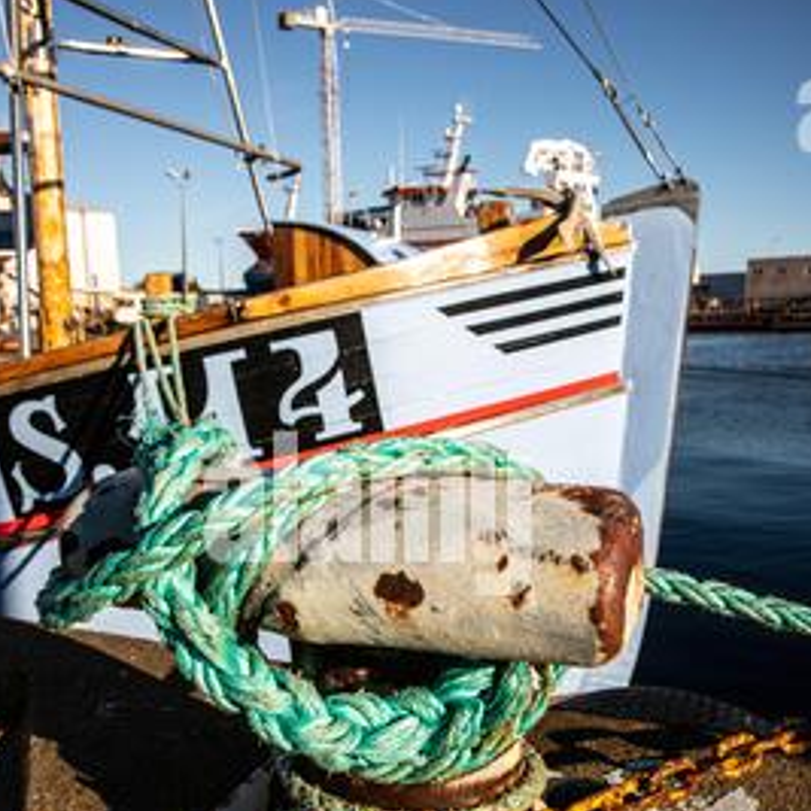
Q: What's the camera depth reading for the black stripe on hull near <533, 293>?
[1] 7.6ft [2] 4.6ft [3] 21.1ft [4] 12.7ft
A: 4
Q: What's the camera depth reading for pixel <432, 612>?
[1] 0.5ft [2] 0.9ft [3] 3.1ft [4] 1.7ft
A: 3
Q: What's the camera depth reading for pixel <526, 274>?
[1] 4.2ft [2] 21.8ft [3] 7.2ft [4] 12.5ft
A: 4
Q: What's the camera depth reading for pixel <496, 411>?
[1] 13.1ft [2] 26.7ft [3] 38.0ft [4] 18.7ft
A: 1
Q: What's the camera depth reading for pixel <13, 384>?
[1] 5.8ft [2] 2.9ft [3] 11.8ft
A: 3
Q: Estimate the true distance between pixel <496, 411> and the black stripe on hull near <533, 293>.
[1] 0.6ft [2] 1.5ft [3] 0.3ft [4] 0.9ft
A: 2
